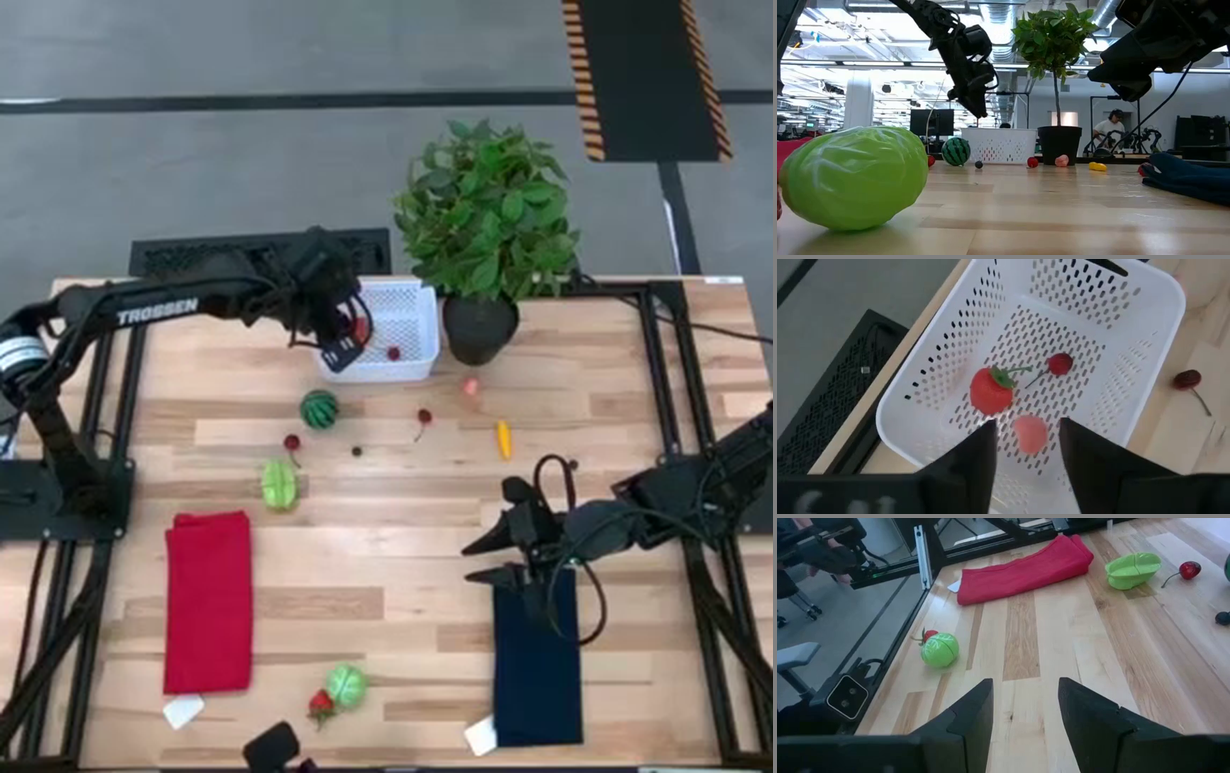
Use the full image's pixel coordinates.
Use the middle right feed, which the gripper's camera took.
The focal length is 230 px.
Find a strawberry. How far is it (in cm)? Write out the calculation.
Location: (991, 391)
Edges: (1000, 411), (1001, 370)
Size in pixels = √((1001 - 1000)² + (411 - 370)²) = 41 px
True size ≈ 3.8 cm
Distance = focal length × true size / size in pixels = 230 × 3.8 / 41 = 21.3 cm
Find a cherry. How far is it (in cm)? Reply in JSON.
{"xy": [1061, 364], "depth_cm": 22.3}
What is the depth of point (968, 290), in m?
0.181
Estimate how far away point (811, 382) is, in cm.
109.9
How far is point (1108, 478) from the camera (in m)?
0.064
